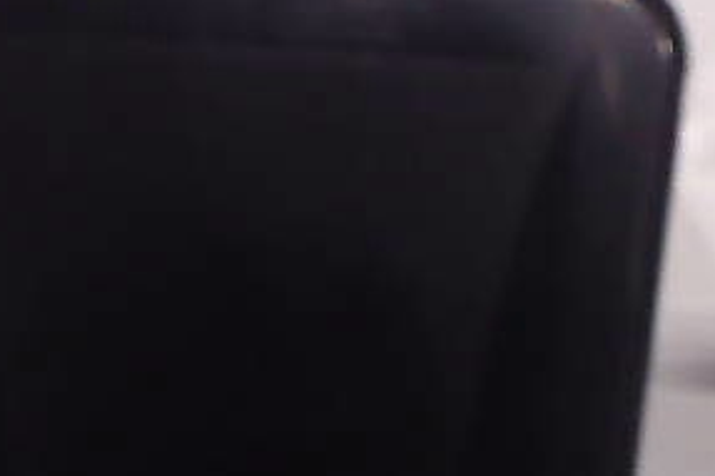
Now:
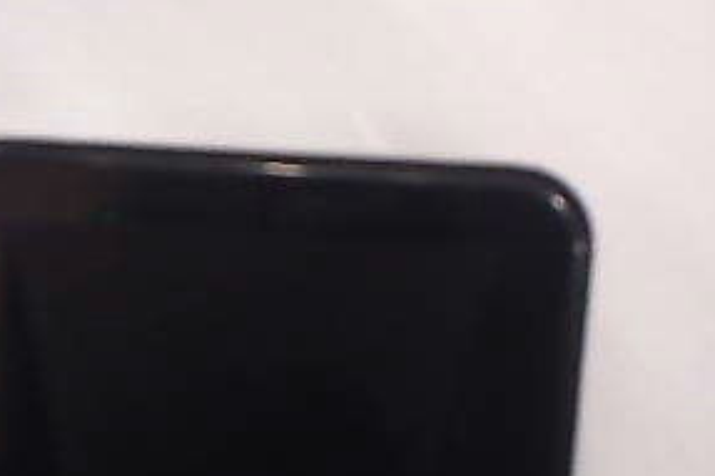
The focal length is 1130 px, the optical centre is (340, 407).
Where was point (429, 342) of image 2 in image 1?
moved
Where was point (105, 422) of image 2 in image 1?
moved
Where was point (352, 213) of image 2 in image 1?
moved
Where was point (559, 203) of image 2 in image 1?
moved
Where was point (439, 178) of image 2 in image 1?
moved
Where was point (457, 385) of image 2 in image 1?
moved
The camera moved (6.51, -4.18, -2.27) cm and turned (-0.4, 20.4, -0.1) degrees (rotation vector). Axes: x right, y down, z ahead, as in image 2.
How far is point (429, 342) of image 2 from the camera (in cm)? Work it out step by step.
Same point in image 1: it moved, so can't triangulate
Depth by eye ≈ 8.9 cm
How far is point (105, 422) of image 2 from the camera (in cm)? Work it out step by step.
Same point in image 1: it moved, so can't triangulate
Depth by eye ≈ 9.0 cm
